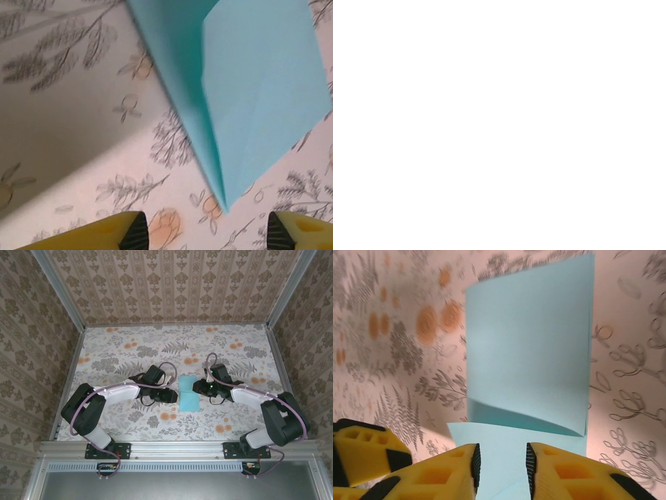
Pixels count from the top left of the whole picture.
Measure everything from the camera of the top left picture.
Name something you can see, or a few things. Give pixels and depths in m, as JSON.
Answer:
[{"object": "sheet", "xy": [224, 55], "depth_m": 0.143}]

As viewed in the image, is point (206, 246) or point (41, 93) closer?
point (41, 93)

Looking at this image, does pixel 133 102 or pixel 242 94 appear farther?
pixel 242 94

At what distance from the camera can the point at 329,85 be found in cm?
18.6

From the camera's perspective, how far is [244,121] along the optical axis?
6.15 inches

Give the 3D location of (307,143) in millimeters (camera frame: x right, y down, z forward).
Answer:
(83, 11, 185)

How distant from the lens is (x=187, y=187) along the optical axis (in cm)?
14.6

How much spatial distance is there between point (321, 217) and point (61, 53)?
0.608 ft

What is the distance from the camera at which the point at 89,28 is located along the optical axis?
0.11 m

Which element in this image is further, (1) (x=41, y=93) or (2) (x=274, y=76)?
(2) (x=274, y=76)

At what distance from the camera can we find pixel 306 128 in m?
0.18

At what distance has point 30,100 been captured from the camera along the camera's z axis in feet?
0.36

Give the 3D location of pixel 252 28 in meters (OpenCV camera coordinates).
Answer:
(0.040, -0.046, 0.148)

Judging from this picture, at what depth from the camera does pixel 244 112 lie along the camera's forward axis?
155 mm

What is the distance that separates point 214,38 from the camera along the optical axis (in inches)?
5.46

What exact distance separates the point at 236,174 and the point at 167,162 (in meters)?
0.04

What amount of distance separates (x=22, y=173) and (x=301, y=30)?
0.479ft

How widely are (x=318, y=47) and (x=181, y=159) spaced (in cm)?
10.4
